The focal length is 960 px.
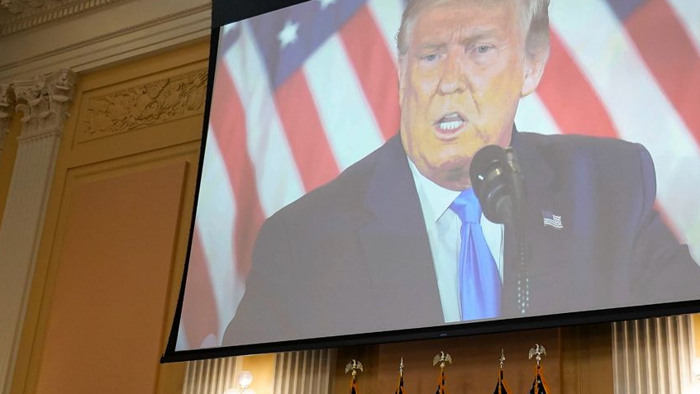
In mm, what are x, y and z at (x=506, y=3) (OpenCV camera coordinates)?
(1128, -1394, 6956)

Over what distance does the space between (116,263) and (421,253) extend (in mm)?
3497

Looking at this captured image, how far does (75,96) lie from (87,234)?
1734 millimetres

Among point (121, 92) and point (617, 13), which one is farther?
point (121, 92)

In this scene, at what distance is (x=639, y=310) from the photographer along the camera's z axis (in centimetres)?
563

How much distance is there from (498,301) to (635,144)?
4.35ft

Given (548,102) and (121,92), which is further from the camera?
(121,92)

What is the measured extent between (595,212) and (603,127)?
59 centimetres

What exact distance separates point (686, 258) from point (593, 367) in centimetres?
105

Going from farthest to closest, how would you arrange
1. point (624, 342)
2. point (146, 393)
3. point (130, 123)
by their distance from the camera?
point (130, 123) > point (146, 393) > point (624, 342)

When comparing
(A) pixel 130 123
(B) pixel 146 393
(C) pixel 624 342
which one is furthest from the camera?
(A) pixel 130 123

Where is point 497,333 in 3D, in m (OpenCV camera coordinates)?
(0.99, 0.92, 6.44)

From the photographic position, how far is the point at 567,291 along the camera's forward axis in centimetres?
592

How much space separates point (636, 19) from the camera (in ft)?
20.9

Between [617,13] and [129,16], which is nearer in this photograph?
[617,13]

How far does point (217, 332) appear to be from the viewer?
7379 millimetres

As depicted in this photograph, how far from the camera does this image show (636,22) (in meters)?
6.37

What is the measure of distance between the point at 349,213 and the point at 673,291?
2.48 metres

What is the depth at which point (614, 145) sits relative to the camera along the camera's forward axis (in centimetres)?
613

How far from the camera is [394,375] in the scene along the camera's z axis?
6895 millimetres

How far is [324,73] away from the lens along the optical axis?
7.75m

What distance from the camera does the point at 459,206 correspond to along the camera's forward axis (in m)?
6.59

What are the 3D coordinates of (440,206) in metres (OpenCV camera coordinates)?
(0.63, 0.06, 6.68)
